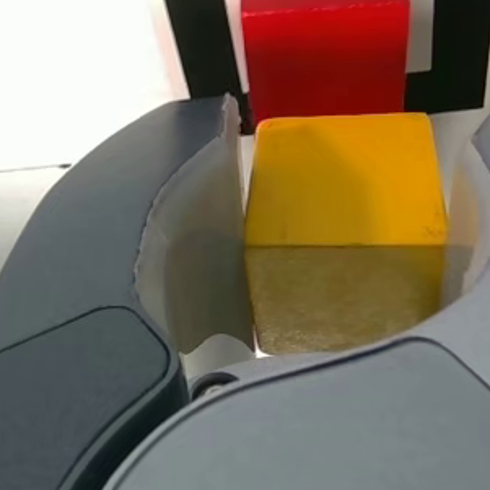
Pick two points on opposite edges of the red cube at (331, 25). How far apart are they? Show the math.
Actual size ~ 3.8 cm
Endpoints: (241, 32), (409, 20)
Size in pixels = sqrt((409 - 241)**2 + (32 - 20)**2) = 168 px
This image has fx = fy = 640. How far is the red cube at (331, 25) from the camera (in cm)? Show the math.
Distance = focal length * actual size / size in pixels = 640 * 3.8 / 168 = 14.5 cm
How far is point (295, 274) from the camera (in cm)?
11.9
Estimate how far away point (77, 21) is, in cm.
19.5
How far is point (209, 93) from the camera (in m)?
0.212
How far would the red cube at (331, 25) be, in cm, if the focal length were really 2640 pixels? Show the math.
Distance = focal length * actual size / size in pixels = 2640 * 3.8 / 168 = 59.7 cm
